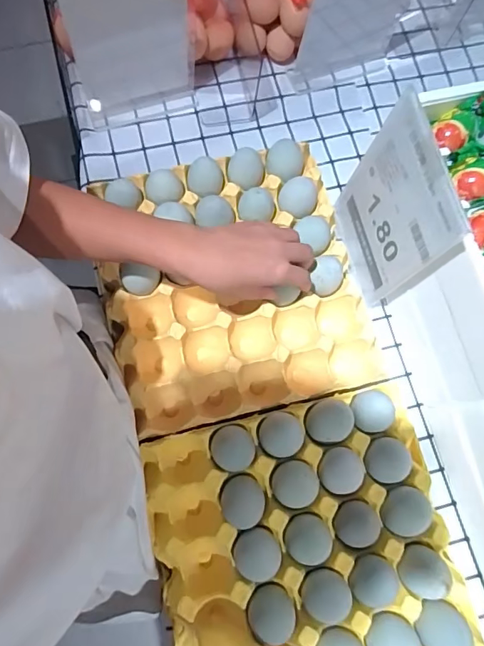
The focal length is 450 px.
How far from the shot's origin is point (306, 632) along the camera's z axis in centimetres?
40.5

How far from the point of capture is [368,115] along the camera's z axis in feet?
2.167

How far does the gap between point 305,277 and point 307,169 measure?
162 mm

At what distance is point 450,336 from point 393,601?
26.1cm

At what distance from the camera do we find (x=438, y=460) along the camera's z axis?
55.0 centimetres

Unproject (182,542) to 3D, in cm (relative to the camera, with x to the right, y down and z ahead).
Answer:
(-5.6, 20.2, 41.1)

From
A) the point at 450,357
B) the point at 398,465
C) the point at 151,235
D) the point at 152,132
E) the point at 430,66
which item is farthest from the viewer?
the point at 430,66

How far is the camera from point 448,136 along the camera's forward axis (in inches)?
18.28

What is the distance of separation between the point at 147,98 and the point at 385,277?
1.326 feet

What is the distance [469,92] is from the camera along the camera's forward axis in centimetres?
46.3

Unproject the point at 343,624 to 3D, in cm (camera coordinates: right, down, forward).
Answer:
(9.0, 27.4, 41.6)

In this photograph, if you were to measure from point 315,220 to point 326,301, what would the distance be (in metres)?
0.091

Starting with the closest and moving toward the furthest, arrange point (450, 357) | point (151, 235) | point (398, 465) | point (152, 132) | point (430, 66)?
point (151, 235) → point (398, 465) → point (450, 357) → point (152, 132) → point (430, 66)

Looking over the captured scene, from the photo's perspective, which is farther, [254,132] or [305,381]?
[254,132]

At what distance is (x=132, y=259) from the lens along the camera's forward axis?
0.388 metres

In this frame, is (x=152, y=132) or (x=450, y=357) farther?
(x=152, y=132)

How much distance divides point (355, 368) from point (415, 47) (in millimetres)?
508

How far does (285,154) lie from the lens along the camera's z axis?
52.8 centimetres

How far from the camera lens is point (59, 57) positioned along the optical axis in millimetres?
607

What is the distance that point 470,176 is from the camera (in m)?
0.452

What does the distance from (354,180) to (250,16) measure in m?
0.286

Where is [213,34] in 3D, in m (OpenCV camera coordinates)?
(-0.042, -0.396, 0.611)

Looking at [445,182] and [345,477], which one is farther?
[345,477]
